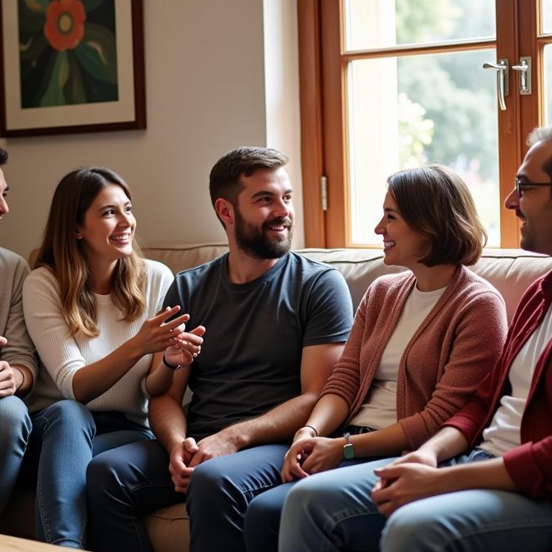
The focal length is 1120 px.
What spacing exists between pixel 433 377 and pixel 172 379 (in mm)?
735

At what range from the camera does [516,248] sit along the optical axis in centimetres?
315

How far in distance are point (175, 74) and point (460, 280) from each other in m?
1.58

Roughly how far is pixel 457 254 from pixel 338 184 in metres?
1.17

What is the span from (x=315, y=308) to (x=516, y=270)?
493 millimetres

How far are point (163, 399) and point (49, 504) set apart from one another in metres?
0.42

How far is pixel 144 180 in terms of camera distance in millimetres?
3788

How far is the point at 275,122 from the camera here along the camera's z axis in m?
3.46

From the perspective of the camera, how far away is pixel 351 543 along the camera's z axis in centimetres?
212

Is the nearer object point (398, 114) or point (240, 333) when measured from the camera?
point (240, 333)

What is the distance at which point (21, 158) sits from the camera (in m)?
4.13

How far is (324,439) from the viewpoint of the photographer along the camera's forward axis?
7.72 feet

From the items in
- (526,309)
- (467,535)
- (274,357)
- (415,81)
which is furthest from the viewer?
(415,81)

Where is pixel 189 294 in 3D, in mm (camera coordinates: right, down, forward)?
(-223, 47, 2871)

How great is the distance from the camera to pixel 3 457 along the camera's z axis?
2.69 m

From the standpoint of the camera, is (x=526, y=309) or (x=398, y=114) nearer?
(x=526, y=309)

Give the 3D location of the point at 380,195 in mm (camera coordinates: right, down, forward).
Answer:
(323, -250, 3492)

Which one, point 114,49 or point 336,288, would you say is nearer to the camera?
point 336,288

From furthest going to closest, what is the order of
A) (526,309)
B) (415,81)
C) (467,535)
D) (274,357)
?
(415,81)
(274,357)
(526,309)
(467,535)

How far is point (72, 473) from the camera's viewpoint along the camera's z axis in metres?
2.56

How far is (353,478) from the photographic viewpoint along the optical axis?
217cm

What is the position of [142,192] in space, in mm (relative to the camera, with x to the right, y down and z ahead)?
(-452, -284, 3796)

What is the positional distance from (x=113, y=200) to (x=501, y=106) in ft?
3.68
